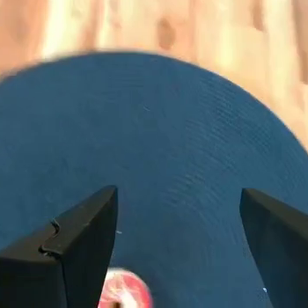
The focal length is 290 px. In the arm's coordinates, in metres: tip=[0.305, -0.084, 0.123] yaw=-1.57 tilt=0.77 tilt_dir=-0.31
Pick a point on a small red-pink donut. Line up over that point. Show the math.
Small red-pink donut: at (117, 290)
Spot straight below the gripper: (129, 232)
Gap right in the image ≈ -0.010 m
Gap up in the image ≈ -0.039 m
Image right, in the arm's axes = (cos(yaw), sin(yaw)) = (cos(-1.57), sin(-1.57)) = (0.001, -1.000)
Image up, in the arm's axes = (-sin(yaw), cos(yaw)) = (1.000, 0.001)
Move = gap right · image right + gap up · image up = -0.010 · (0.001, -1.000) + (-0.039) · (1.000, 0.001) = (-0.039, 0.010) m
Target = tip + move = (0.305, -0.084) + (-0.039, 0.010) = (0.266, -0.074) m
Length of the move = √((-0.039)² + 0.010²) = 0.040 m
Lined up before moving (within 0.02 m)? 0.040 ≥ 0.02, so no
